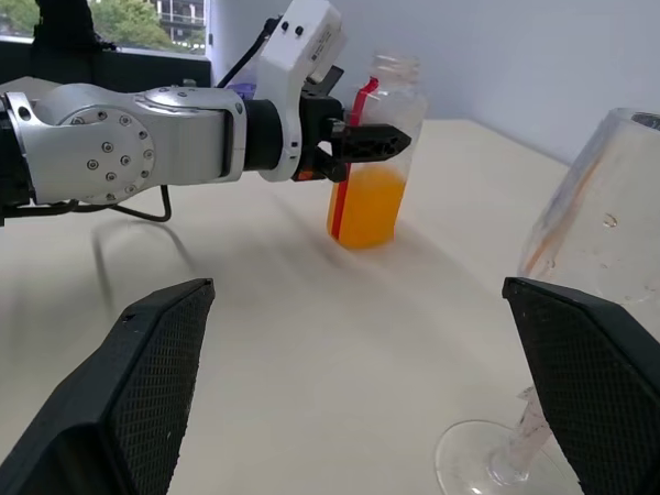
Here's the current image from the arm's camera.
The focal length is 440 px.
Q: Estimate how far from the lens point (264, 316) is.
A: I'd say 28.9 cm.
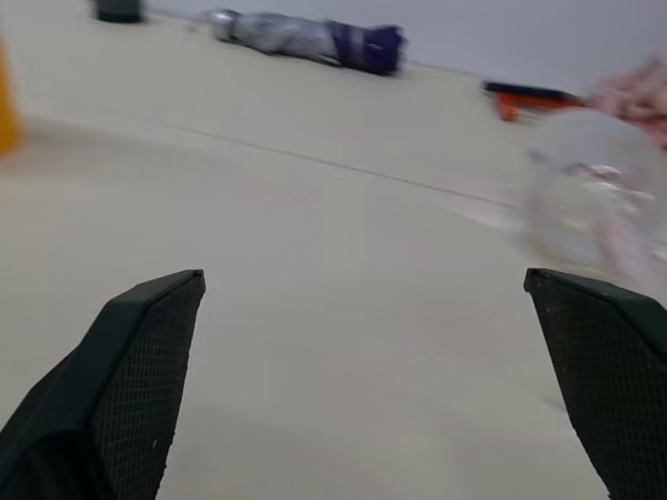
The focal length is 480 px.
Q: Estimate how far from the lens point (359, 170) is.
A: I'd say 31.6 cm.
